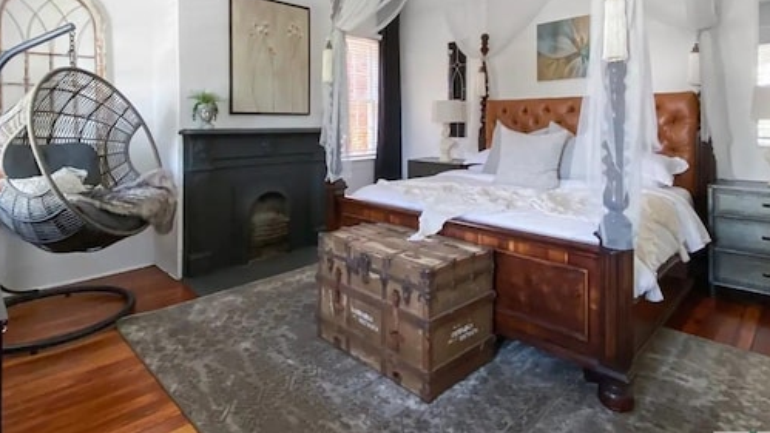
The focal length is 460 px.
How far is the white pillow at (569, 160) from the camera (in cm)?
331.6
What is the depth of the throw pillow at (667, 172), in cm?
314.3
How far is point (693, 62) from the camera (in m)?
3.270
